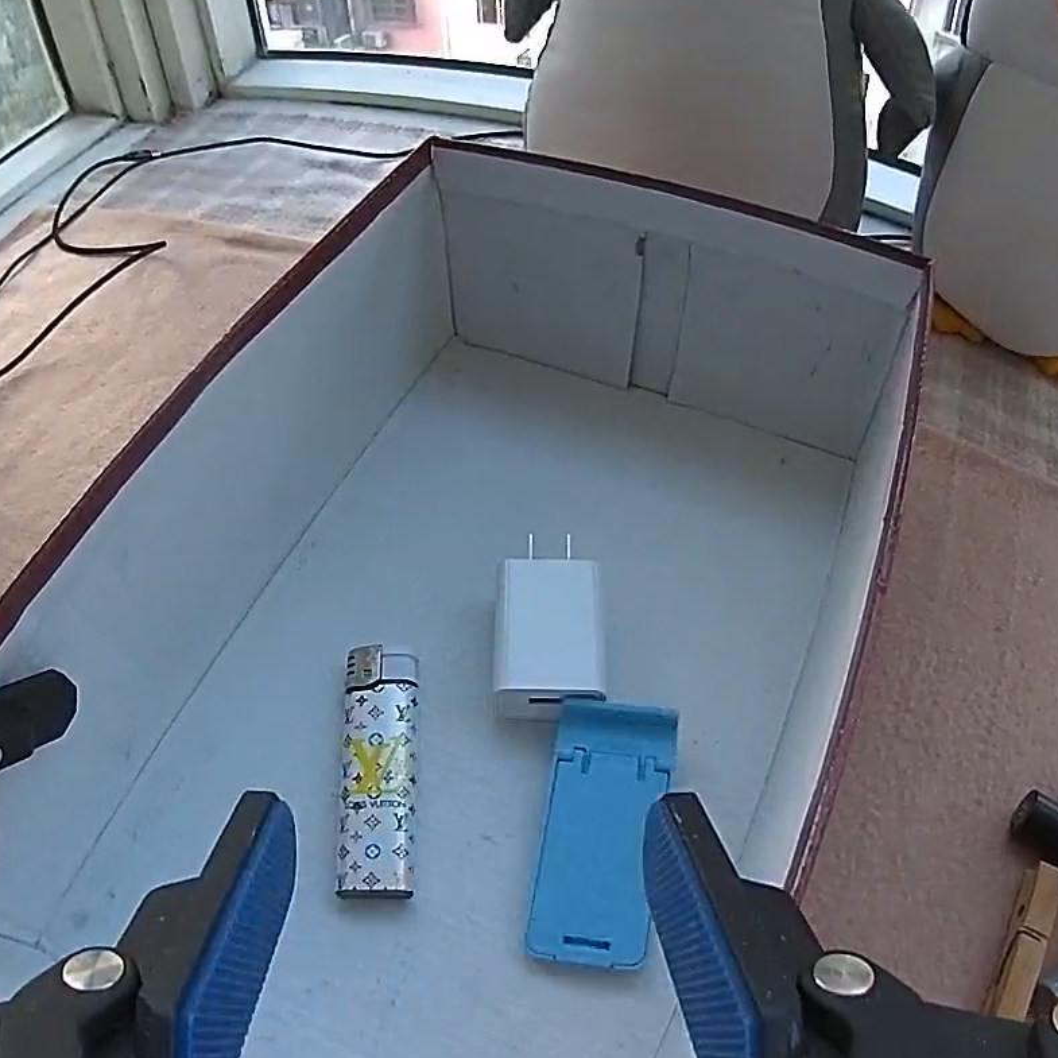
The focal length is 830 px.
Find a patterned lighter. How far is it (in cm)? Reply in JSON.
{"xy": [378, 771], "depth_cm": 24.6}
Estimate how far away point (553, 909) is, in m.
0.226
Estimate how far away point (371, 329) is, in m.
0.295
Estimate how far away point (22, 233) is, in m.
0.469
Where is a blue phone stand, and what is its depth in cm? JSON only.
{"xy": [600, 833], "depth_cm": 23.6}
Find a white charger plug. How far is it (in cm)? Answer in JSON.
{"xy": [549, 636], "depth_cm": 25.3}
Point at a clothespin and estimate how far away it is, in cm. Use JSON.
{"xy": [1027, 940], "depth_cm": 19.7}
